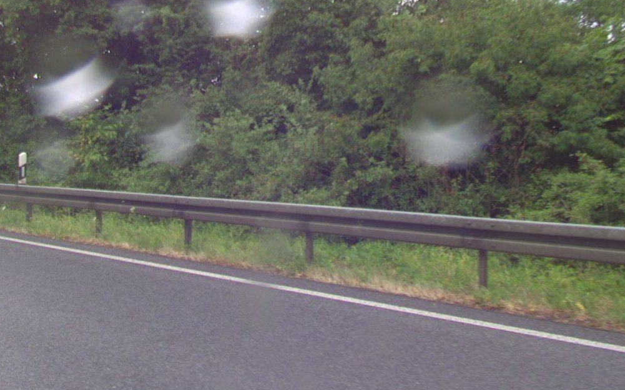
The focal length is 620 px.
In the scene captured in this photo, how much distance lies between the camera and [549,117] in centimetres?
835

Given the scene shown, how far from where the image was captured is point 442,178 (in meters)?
9.07

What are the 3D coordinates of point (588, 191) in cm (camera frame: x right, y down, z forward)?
(296, -6, 738)

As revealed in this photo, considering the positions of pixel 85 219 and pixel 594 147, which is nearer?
pixel 594 147

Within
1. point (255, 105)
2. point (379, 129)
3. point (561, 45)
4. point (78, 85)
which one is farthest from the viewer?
point (78, 85)

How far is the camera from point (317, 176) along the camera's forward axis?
10.1 meters

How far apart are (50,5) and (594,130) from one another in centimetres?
1111

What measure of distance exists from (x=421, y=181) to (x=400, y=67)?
1.70 metres

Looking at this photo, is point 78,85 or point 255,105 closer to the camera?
point 255,105

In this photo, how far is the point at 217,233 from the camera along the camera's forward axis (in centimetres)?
964

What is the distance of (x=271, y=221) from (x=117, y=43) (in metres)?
9.96

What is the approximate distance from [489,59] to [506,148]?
1.56m

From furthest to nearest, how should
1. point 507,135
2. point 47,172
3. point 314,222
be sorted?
1. point 47,172
2. point 507,135
3. point 314,222

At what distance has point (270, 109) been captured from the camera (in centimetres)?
1134

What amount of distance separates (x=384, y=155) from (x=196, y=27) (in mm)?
9437

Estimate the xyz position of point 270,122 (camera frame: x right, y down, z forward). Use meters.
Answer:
(-0.78, -1.31, 11.52)

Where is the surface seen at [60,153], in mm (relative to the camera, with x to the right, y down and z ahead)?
(-5373, -835, 12672)

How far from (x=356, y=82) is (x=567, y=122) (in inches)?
113

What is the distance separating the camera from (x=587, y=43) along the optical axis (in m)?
10.5

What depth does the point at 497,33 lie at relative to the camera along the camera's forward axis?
30.9 feet

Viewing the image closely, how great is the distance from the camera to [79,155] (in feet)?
43.1

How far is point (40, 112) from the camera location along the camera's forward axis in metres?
15.1
